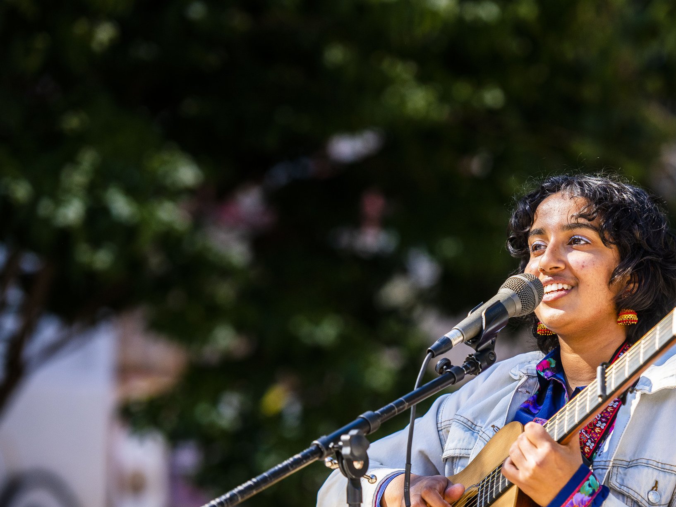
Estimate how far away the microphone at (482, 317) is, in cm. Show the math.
Edge pixels: (435, 357), (530, 273)
Physical size across the line of sight ≈ 14.6 cm
Size in pixels = √((530 - 435)² + (357 - 273)²) = 127 px
Focal length ≈ 4800 px
Depth = focal length · physical size / size in pixels = 4800 · 14.6 / 127 = 551.8 cm
